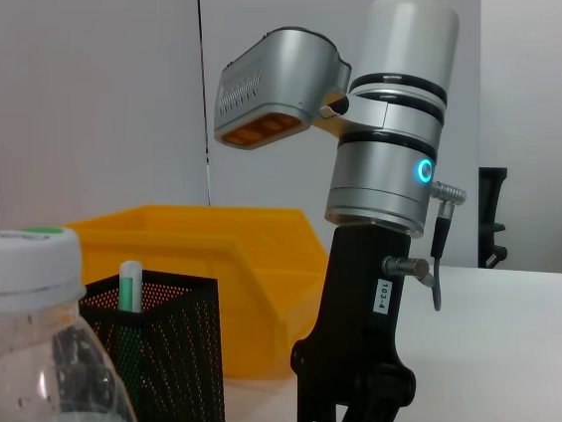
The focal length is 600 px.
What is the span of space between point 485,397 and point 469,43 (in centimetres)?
50.1

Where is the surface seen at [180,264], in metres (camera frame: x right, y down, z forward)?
(-0.080, 0.043, 0.484)

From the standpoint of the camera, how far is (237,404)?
17.66 inches

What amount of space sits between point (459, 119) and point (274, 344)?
0.480 meters

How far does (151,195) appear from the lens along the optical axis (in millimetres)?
804

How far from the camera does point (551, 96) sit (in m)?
2.400

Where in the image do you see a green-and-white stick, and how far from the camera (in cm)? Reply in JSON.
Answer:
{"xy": [128, 295], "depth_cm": 37.7}

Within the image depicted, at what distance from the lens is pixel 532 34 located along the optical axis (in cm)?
237.7

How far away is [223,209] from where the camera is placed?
60.3cm

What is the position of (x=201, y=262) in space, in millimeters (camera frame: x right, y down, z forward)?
(-62, 40, 474)

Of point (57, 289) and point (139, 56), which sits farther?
point (139, 56)

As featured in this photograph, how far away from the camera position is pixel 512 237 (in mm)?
2540

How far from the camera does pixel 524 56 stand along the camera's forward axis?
2.400 meters

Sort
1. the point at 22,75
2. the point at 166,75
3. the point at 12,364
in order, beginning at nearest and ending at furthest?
the point at 12,364 < the point at 22,75 < the point at 166,75

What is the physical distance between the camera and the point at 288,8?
2.804 feet

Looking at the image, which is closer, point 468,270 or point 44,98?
point 44,98

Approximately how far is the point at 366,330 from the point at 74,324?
0.189 metres

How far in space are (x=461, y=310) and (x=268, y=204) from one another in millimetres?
368
